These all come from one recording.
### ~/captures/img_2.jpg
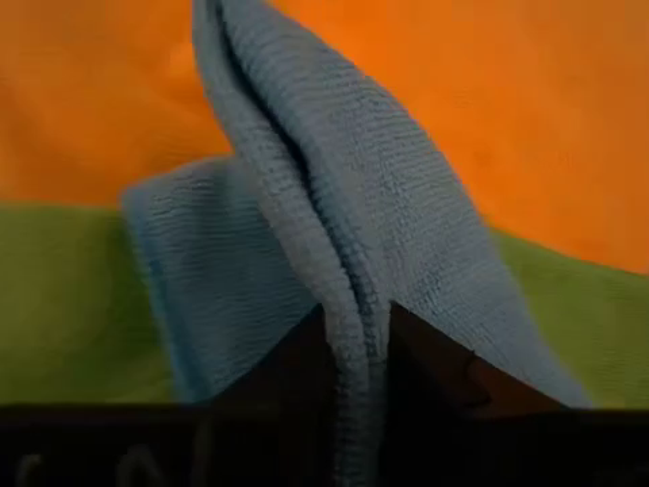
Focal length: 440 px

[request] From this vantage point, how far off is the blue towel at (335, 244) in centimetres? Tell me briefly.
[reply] It's roughly 8.9 cm from the lens.
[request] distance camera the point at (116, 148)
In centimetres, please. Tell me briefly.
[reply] Around 13.7 cm.
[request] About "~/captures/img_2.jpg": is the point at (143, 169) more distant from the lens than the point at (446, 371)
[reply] yes
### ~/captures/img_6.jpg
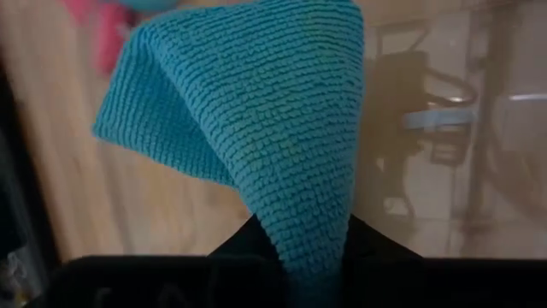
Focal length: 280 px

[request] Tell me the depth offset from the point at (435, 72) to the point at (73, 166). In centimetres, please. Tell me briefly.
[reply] by 11.9 cm
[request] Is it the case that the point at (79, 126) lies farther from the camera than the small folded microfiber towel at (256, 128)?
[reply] yes
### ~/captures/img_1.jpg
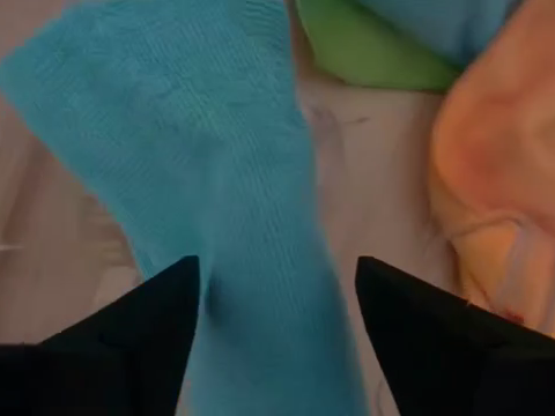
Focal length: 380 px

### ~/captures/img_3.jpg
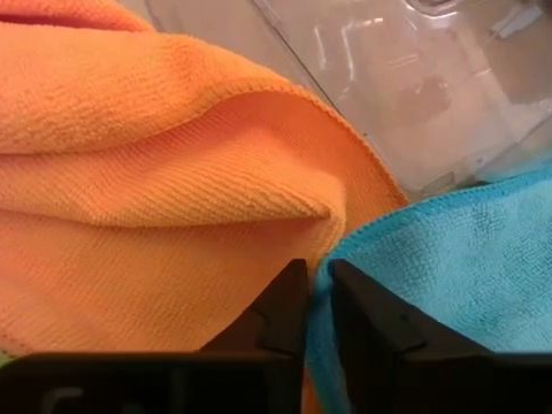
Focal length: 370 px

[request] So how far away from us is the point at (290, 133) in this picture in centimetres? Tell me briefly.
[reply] Close to 12.8 cm.
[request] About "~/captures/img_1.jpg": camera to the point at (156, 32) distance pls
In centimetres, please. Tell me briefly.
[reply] Estimated at 11.2 cm.
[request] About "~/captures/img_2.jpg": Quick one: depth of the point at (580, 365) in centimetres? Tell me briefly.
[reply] Looks like 14.9 cm.
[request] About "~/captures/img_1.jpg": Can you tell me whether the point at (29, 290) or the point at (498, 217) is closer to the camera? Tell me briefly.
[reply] The closer one is the point at (29, 290).
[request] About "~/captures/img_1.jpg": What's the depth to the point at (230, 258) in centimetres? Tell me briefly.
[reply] It's about 11.3 cm away.
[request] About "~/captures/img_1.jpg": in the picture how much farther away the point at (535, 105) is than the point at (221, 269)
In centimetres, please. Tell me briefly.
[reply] Roughly 5.3 cm farther from the camera.
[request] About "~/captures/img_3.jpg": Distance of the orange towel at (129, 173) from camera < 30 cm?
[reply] yes
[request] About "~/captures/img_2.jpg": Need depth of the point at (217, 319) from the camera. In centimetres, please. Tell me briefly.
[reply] It's about 11.3 cm away.
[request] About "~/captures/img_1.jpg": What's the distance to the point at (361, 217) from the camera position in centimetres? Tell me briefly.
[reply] About 18.7 cm.
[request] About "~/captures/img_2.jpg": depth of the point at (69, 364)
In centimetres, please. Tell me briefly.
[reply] Somewhere near 11.2 cm.
